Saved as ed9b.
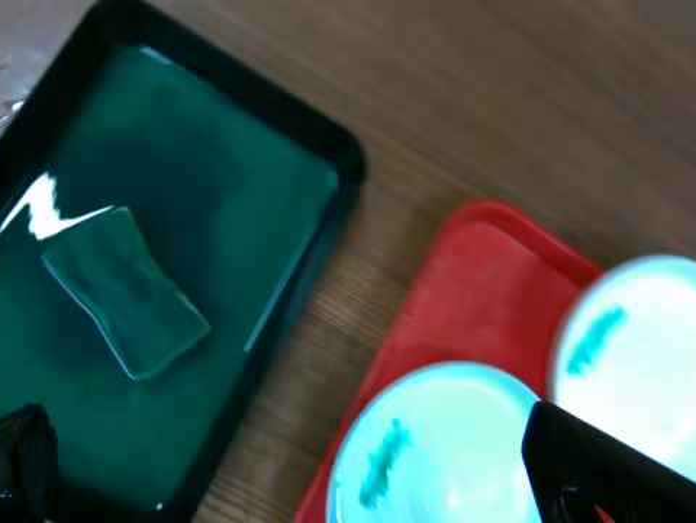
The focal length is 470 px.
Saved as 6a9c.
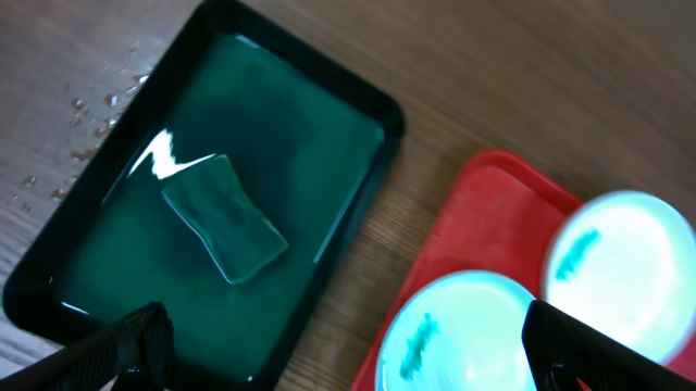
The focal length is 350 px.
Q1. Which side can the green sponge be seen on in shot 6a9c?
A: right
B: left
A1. B

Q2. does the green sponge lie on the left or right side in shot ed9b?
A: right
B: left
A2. B

